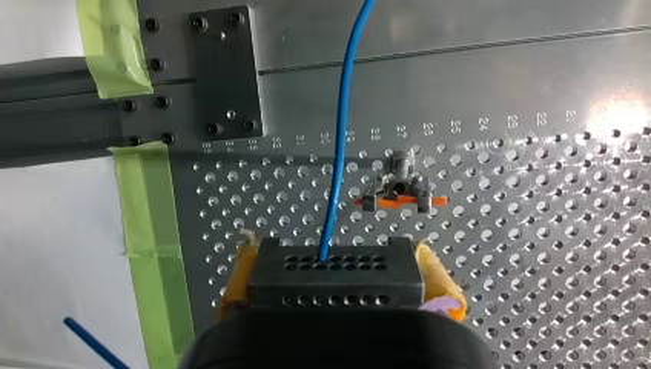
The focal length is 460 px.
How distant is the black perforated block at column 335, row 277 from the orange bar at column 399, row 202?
Just about 0.106 m.
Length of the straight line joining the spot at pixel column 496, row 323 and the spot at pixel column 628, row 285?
Close to 0.100 m.
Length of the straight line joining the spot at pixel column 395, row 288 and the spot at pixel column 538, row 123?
Close to 0.283 m.
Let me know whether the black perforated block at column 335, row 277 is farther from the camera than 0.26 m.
No
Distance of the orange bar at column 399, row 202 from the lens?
0.206 m.
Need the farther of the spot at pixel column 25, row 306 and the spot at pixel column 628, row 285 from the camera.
It would be the spot at pixel column 25, row 306.
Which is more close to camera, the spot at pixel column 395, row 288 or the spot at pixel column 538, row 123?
The nearer one is the spot at pixel column 395, row 288.
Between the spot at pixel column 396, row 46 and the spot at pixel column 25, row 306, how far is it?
About 0.414 m, straight-line.
